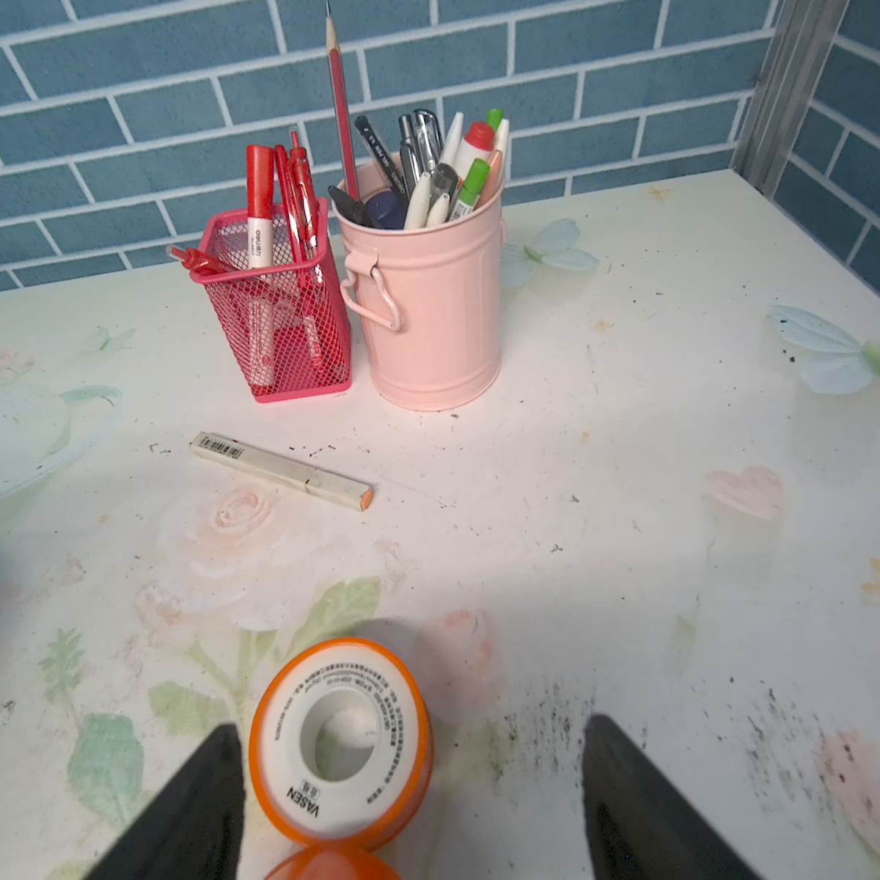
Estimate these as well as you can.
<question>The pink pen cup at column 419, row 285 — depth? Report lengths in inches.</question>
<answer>10in.</answer>
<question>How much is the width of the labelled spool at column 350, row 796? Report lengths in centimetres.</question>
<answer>7cm.</answer>
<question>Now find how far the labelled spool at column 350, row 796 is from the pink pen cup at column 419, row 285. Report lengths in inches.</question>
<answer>9in.</answer>
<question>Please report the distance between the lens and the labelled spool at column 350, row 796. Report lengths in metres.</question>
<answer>0.19m.</answer>
